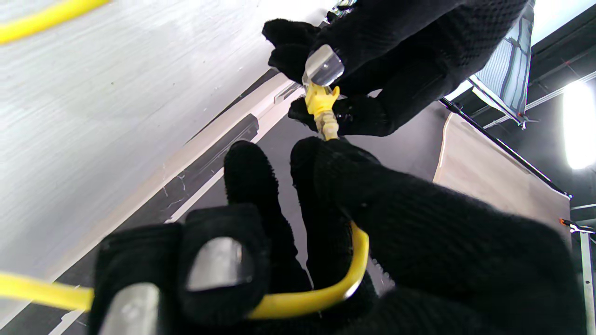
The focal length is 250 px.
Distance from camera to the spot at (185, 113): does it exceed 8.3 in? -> Yes.
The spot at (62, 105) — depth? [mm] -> 193 mm.
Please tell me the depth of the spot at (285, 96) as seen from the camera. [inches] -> 26.5 in.
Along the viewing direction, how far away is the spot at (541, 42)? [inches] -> 134.8 in.
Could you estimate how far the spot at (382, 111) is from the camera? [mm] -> 171 mm.
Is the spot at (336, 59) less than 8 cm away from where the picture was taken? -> No.
